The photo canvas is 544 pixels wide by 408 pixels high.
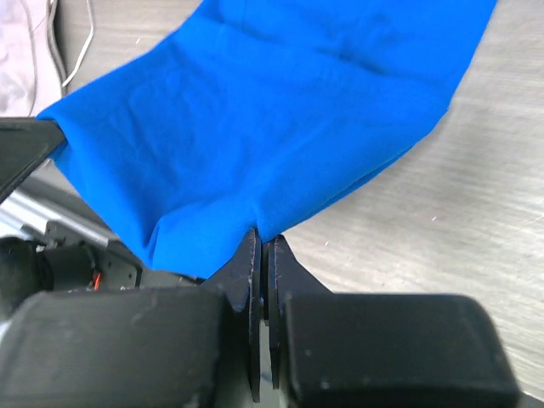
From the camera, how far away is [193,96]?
278 millimetres

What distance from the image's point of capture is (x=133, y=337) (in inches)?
1.24

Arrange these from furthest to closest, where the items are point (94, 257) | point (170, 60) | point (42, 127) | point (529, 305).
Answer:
1. point (94, 257)
2. point (170, 60)
3. point (529, 305)
4. point (42, 127)

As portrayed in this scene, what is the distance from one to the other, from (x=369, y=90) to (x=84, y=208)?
41.1 cm

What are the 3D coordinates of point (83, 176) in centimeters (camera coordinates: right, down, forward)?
(-11.8, -1.7, 20.6)

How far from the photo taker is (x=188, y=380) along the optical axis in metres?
0.030

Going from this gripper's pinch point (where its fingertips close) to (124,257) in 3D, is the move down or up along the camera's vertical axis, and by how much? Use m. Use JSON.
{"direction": "down", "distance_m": 0.052}

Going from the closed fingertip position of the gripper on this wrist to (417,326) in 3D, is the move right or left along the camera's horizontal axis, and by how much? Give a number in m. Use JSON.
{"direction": "right", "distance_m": 0.017}

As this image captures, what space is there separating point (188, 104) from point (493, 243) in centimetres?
25.9

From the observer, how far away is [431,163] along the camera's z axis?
0.851 feet

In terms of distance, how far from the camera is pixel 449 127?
0.252 metres

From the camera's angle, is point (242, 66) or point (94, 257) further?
point (94, 257)

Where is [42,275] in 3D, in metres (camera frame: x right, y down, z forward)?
(-0.263, 0.083, 0.376)

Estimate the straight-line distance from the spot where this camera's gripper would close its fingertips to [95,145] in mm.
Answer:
133

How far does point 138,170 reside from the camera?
0.215m

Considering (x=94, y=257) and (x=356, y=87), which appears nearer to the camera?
(x=356, y=87)

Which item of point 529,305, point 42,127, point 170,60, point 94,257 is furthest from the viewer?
point 94,257

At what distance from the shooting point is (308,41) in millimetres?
283

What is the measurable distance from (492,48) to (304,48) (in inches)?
5.50

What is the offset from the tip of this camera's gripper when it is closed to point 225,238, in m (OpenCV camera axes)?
(-0.019, -0.002, 0.004)

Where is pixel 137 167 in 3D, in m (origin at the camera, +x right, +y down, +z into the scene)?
(-0.088, -0.024, 0.216)

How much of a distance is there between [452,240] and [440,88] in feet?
0.378

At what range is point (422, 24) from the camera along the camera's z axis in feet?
0.817

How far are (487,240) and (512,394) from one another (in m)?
0.257

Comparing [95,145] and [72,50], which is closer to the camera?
[95,145]

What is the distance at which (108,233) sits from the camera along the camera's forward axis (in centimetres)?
45.0

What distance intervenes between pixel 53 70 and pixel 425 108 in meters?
0.481
